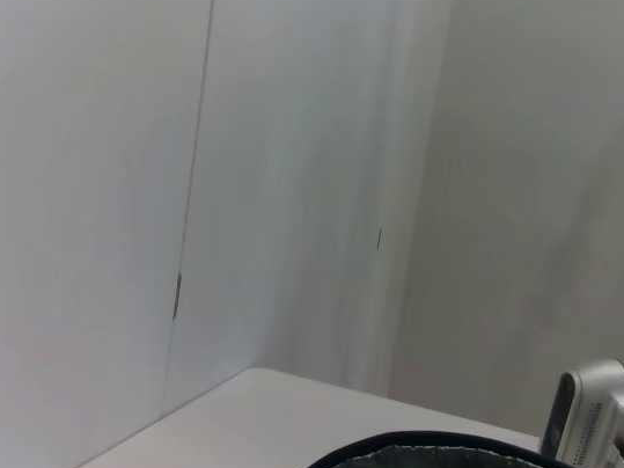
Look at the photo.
Estimate the distance from the camera to the point at (498, 85). Report lengths in meters. No need to be exact. 1.7
Estimate the distance from the camera to the point at (104, 292). Report lengths in meters. No need to be exact. 0.6
Estimate the distance from the camera to the point at (247, 129). Report lengths in meters. No need to be exact. 0.7
Estimate the distance from the camera to the point at (431, 140). Report lengths in meters. No need to be exact. 1.7
Estimate the distance from the camera to the point at (323, 287). Report lengths in meters. No need to be exact. 1.1
Estimate the distance from the camera to the point at (555, 359). Report lengths in meters. No need to be exact. 1.7
What's the depth of the point at (617, 255) in this frame (meters)? No need to be exact. 1.6
